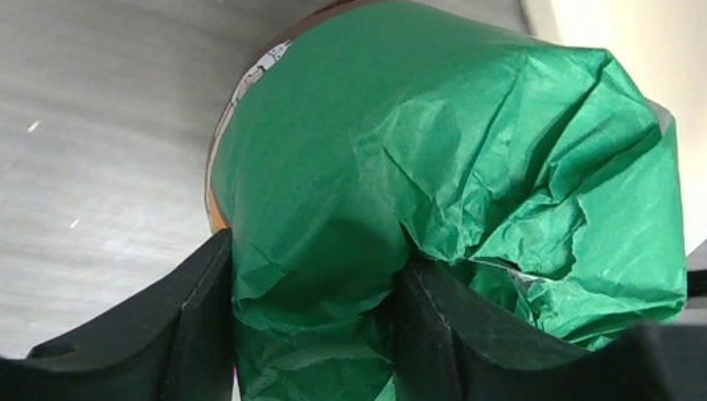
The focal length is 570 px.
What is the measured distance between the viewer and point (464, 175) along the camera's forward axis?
0.388 ft

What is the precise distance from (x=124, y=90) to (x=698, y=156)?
0.332 meters

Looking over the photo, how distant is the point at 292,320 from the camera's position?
116 millimetres

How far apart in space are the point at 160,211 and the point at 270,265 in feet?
0.533

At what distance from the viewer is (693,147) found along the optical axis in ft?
1.163

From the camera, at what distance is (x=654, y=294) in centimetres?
14.0

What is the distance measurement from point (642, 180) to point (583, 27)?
0.619ft

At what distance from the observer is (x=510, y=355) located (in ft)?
0.238

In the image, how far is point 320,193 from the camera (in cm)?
11.1

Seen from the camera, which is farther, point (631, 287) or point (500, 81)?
point (631, 287)

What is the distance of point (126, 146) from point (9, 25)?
0.211 feet

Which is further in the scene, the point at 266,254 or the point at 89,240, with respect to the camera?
the point at 89,240

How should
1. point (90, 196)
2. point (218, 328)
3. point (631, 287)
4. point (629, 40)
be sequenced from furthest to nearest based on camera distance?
point (629, 40)
point (90, 196)
point (631, 287)
point (218, 328)

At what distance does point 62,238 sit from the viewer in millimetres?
244

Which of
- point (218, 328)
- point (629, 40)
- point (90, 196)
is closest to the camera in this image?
point (218, 328)

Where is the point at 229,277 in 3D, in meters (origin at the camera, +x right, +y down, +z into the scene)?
(-0.026, 0.016, 0.117)

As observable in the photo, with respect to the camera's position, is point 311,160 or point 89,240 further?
point 89,240

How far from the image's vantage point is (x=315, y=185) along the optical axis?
112 millimetres

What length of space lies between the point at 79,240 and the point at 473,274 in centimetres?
18.9

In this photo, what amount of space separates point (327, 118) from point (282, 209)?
0.022 meters

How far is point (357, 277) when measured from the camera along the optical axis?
11.7cm

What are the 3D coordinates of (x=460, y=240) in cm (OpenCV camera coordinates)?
(2.2, 0.8, 12.2)

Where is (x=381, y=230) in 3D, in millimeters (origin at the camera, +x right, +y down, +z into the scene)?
(5, 6, 115)
